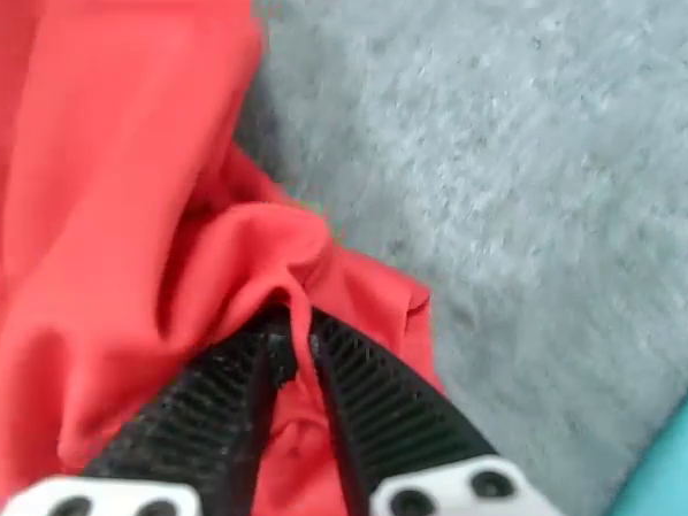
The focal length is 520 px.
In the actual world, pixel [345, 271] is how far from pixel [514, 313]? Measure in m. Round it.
approximately 0.06 meters

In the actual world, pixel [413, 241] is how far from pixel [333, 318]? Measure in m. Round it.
approximately 0.05 meters

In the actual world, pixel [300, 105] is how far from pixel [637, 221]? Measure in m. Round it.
approximately 0.12 meters

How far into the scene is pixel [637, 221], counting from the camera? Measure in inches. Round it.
approximately 7 inches

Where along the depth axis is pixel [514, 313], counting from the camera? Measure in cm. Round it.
approximately 18 centimeters

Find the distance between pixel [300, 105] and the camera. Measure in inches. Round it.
approximately 6 inches

